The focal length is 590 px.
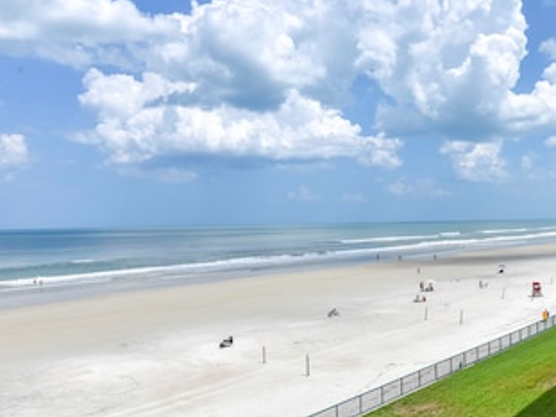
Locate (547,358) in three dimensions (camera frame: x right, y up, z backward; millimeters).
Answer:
(8807, -4910, -17943)

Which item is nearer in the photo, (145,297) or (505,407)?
(505,407)

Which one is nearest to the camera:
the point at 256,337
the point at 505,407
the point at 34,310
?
the point at 505,407

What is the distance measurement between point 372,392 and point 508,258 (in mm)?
55284

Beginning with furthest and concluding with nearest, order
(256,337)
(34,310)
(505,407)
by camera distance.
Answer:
(34,310), (256,337), (505,407)

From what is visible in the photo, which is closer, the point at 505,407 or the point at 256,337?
the point at 505,407

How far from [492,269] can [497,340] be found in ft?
119

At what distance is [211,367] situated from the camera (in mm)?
23818

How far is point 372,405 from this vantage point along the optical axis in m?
16.3

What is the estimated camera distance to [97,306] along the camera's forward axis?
41.0 m

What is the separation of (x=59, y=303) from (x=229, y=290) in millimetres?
11709

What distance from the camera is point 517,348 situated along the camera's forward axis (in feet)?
68.6

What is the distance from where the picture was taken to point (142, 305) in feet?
134

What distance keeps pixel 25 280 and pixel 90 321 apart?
92.1 ft

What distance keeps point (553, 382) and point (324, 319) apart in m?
18.1

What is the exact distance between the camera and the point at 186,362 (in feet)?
81.6

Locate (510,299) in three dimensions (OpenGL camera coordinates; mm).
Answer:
(15578, -6120, -37317)

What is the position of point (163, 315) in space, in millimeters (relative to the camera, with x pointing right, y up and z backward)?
(-6546, -6407, -35960)

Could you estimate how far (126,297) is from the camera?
44.8 metres

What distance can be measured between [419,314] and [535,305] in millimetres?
7973

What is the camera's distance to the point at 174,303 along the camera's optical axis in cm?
4079

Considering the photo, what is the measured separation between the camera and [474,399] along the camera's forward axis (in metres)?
15.0
